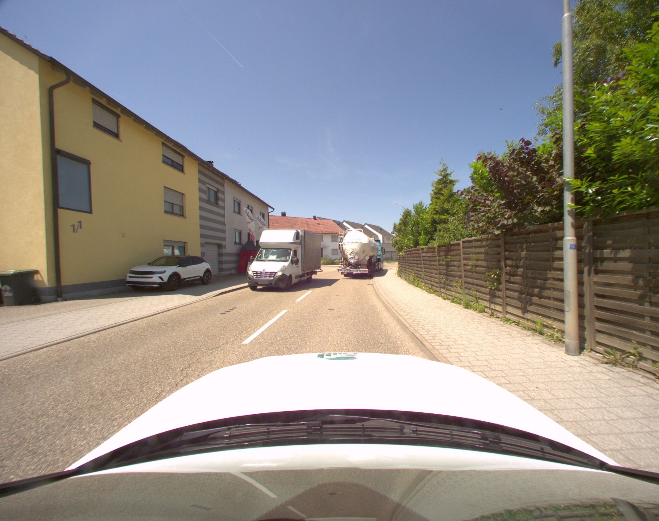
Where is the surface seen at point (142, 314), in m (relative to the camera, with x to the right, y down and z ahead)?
(-5.16, 1.47, 6.63)

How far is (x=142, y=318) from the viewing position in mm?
6320

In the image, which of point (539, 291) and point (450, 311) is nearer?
point (539, 291)

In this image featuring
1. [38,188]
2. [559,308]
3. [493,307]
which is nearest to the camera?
[559,308]

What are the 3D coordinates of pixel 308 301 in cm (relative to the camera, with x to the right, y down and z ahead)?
(-94, 155, 909)

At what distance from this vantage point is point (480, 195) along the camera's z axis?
6.06 m

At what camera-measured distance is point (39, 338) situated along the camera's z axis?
4.60 metres

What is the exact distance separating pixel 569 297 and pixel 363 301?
626 cm

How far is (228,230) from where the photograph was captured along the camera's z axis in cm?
2060

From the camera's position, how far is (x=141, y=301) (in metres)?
8.39

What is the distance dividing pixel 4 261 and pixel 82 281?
1995 mm

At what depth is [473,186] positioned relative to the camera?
6148 mm

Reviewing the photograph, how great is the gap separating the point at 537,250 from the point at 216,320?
6.99 meters

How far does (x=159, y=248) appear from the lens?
12.9 metres

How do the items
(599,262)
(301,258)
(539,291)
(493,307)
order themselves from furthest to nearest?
(301,258), (493,307), (539,291), (599,262)

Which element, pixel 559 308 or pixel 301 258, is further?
pixel 301 258

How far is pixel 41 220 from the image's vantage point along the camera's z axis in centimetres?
801

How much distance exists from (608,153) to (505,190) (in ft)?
7.76

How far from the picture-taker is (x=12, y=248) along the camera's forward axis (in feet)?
26.4

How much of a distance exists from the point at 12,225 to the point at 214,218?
10.7 metres

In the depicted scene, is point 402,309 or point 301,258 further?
point 301,258

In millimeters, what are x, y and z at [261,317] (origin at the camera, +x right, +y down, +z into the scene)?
(-1920, 1525, 6560)

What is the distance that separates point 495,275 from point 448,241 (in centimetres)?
264
